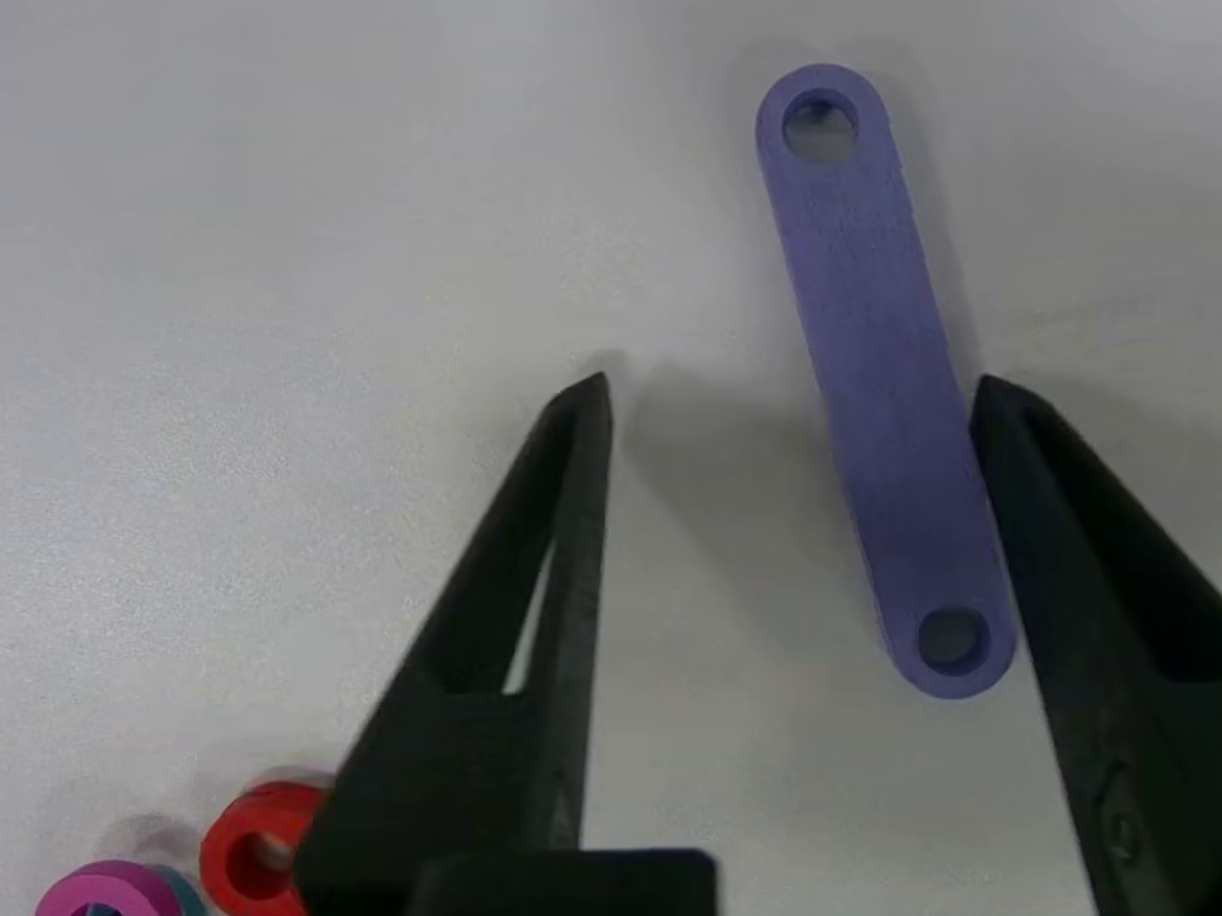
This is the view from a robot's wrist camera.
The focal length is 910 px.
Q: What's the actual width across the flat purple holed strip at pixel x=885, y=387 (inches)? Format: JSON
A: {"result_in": 0.7}
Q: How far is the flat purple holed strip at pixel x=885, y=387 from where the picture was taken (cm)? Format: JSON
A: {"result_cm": 12.4}
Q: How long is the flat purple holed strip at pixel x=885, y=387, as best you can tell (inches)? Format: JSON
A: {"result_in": 3.5}
